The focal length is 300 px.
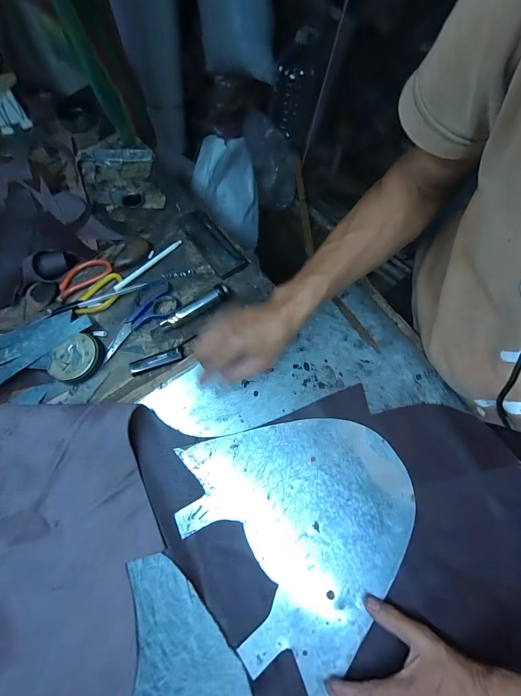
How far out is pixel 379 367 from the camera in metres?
0.435

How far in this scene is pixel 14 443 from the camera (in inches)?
14.86

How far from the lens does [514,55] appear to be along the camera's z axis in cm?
16.9

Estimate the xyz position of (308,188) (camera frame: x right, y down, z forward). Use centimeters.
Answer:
(25.5, -84.0, 159.9)

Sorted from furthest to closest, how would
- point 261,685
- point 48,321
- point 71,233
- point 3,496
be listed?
point 71,233
point 48,321
point 3,496
point 261,685

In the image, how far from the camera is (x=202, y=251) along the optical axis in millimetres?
530

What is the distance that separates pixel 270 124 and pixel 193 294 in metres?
1.288

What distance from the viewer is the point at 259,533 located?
375mm

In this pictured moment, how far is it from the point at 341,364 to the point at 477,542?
0.275 m

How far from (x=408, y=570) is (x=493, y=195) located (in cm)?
41.0

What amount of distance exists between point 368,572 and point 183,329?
1.342 ft

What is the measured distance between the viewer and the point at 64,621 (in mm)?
345

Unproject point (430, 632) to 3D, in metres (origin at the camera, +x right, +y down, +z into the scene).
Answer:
(0.181, 0.304, 0.323)

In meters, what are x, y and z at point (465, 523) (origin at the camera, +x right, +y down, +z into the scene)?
(0.259, 0.222, 0.382)

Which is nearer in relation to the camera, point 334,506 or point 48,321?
point 334,506

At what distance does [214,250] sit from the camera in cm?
52.5

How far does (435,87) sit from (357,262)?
0.170 metres

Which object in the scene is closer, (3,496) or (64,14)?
(3,496)

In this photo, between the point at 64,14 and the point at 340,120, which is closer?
the point at 64,14

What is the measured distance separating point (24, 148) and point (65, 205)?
0.734 feet

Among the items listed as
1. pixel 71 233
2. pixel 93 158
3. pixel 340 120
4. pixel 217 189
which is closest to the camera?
pixel 71 233

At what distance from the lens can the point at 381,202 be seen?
13.71 inches

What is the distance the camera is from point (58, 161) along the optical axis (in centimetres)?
62.2
